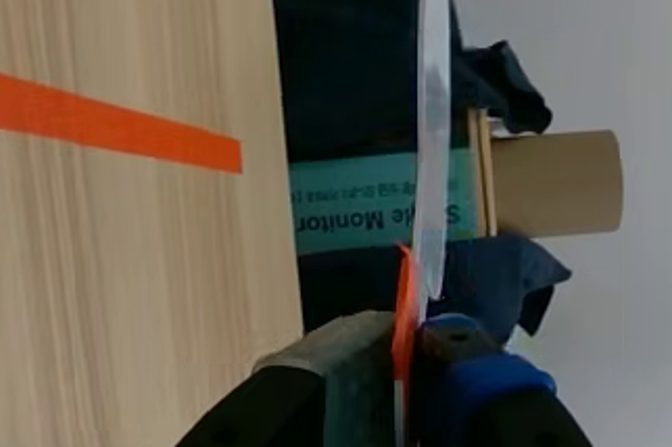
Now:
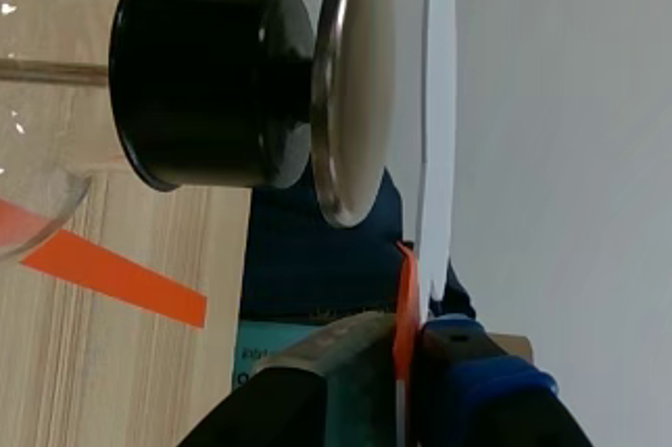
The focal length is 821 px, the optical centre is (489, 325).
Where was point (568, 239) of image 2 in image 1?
[666, 17]
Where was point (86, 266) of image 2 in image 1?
[65, 119]
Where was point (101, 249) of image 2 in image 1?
[80, 99]
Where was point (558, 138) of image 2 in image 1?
out of view
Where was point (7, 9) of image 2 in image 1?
out of view
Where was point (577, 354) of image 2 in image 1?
out of view
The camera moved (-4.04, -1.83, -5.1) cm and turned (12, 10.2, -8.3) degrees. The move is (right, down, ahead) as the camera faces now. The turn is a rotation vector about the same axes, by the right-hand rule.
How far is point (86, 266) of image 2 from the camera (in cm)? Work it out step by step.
In image 1: (65, 119)
Lens distortion: small
With the camera's turn undone = (65, 119) rotated by (-12, -10.2, 8.3) degrees = (-92, 208)
Disparity in x = -92 - 86 = -178 px
Pixels from centre = -92 - 489 = -581 px
Depth = (focal length * move right - pixels from centre * move ahead) / disparity = (821 * (-4.04) - (-581) * (-5.1)) / (-178) = (-3316.84 - 2963.1) / (-178) = -6279.94 / (-178) = 35.3 cm
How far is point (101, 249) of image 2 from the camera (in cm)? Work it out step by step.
In image 1: (80, 99)
Lens distortion: small
With the camera's turn undone = (80, 99) rotated by (-12, -10.2, 8.3) degrees = (-69, 191)
Disparity in x = -69 - 101 = -170 px
Pixels from centre = -69 - 489 = -558 px
Depth = (focal length * move right - pixels from centre * move ahead) / disparity = (821 * (-4.04) - (-558) * (-5.1)) / (-170) = (-3316.84 - 2845.8) / (-170) = -6162.64 / (-170) = 36.3 cm
